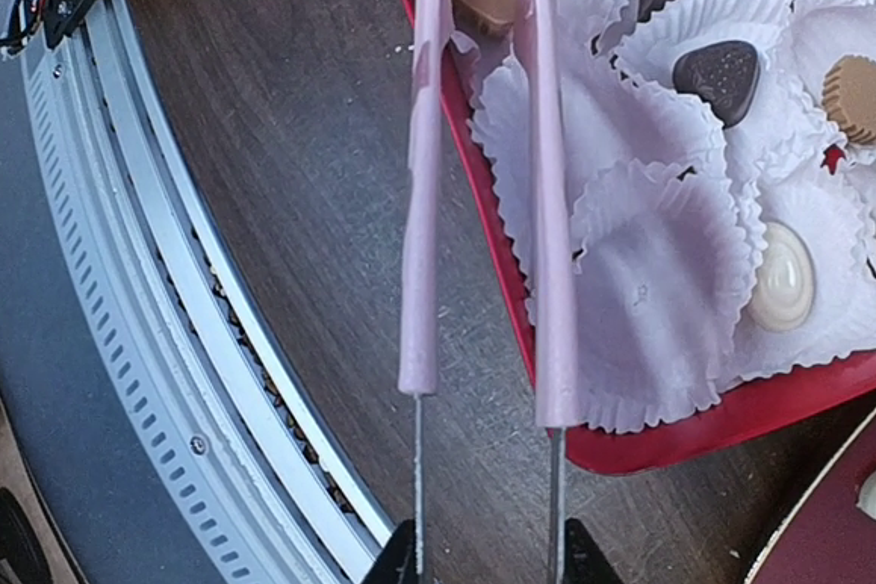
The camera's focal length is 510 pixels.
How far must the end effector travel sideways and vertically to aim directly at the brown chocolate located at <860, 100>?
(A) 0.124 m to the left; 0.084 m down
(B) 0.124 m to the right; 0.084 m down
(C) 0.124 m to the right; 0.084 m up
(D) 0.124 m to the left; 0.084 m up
C

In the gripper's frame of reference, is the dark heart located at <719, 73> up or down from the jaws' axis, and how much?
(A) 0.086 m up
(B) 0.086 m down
A

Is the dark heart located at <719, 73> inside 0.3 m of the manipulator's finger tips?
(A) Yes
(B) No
A

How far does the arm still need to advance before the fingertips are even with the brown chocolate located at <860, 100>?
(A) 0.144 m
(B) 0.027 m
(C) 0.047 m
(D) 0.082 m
D

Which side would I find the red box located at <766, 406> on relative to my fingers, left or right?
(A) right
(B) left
A

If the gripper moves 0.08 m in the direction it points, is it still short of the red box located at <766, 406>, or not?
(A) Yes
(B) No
B

